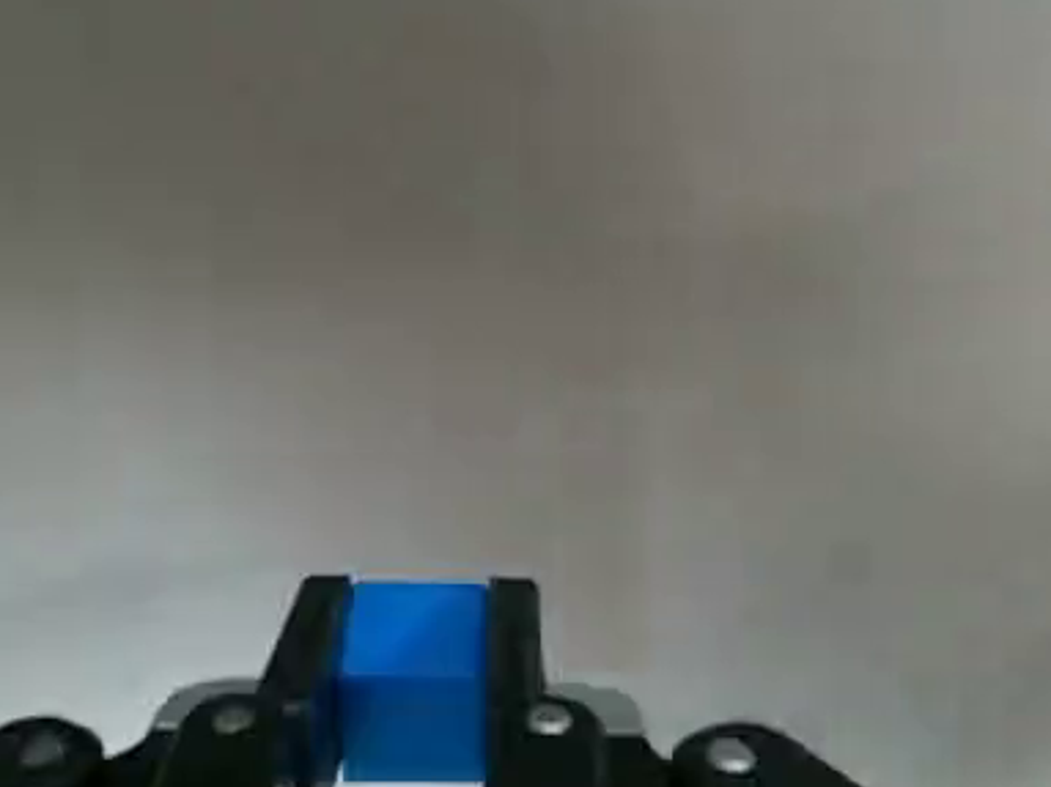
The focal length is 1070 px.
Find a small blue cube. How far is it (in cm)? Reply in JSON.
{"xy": [415, 634], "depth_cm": 13.8}
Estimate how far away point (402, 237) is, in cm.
18.6
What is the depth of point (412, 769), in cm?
13.4
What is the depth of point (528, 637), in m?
0.130
